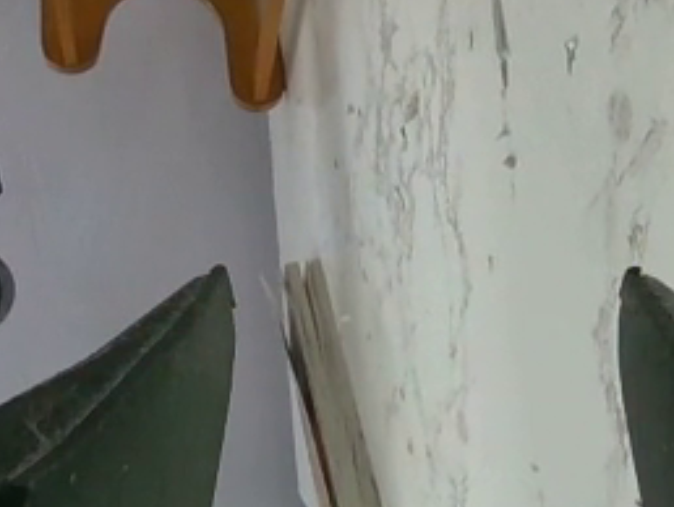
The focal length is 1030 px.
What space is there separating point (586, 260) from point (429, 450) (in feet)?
0.69

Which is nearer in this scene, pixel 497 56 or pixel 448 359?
pixel 497 56

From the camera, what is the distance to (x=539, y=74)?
0.30m

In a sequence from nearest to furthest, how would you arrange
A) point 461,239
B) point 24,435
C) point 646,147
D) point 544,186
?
point 24,435
point 646,147
point 544,186
point 461,239

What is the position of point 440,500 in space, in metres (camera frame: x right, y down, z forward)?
(0.046, 0.108, 0.458)

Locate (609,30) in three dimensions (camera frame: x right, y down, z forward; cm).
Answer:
(6.9, -5.6, 24.9)

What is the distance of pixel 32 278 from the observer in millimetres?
914

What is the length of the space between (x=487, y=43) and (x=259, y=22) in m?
0.41

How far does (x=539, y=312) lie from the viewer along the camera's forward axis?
1.040 feet

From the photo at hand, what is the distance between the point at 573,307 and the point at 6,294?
16.42 inches

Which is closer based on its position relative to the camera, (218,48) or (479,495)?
(479,495)

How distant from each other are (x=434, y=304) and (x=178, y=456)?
31.9 cm

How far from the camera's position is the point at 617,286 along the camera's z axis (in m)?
0.26

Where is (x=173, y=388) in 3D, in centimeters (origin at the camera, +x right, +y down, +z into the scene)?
(-1.8, 1.5, 11.8)

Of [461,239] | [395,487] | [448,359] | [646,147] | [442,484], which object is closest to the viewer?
[646,147]

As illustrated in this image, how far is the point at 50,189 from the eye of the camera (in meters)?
0.91

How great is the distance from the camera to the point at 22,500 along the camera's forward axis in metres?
0.08

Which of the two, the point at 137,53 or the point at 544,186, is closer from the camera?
the point at 544,186

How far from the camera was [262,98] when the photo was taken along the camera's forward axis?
2.527 ft

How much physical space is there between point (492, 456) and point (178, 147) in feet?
1.99

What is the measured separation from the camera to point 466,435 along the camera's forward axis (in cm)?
40.7

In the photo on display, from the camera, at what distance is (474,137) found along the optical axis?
36.2 cm

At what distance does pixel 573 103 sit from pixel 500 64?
5.7cm
